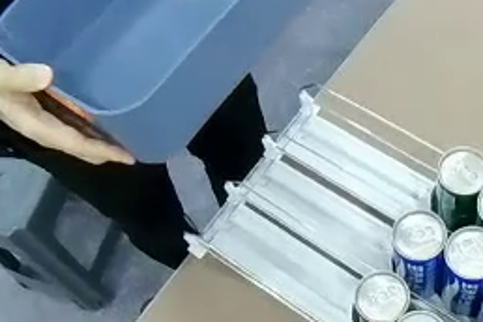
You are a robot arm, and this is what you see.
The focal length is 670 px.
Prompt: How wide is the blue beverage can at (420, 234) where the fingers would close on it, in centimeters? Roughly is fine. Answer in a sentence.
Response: To fit around the blue beverage can at (420, 234), the fingers should spread 4 cm.

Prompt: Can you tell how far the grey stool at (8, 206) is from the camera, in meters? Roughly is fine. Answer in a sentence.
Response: Measured from the camera, the grey stool at (8, 206) is 1.42 m away.

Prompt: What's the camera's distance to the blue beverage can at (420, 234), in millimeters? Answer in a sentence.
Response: The camera sees the blue beverage can at (420, 234) at a depth of 618 mm.

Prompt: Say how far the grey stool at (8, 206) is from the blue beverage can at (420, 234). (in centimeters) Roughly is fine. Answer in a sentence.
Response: The straight-line distance between the grey stool at (8, 206) and the blue beverage can at (420, 234) is 113 cm.

